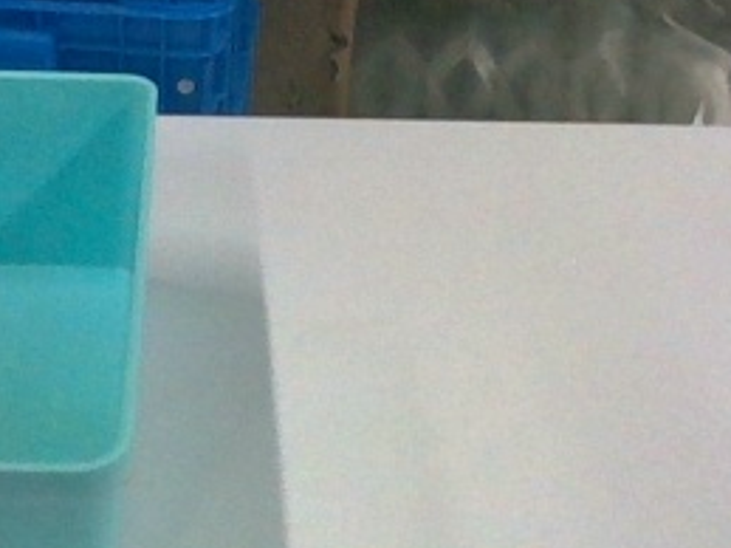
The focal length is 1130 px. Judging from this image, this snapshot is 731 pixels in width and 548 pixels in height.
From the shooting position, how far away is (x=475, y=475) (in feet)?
1.500

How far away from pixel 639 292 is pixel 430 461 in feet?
0.557

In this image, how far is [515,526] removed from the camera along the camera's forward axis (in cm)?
43.8

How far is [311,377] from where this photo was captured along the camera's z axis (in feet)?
1.596

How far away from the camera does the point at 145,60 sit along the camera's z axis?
0.690m

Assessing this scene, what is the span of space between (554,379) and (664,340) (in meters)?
0.067

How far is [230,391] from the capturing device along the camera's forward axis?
472 millimetres

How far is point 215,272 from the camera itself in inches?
21.13

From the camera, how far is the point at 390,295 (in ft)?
1.777

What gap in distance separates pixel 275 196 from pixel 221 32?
142 mm

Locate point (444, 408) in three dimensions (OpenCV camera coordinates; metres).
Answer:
(0.030, 0.055, 0.485)

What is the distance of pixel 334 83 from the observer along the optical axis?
1154mm

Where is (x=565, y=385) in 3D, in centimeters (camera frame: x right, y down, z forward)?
(8.3, 4.7, 50.9)

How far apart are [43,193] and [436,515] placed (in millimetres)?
217

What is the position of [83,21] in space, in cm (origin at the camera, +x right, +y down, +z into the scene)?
(-17.3, -15.4, 67.1)

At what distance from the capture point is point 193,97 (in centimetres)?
71.1
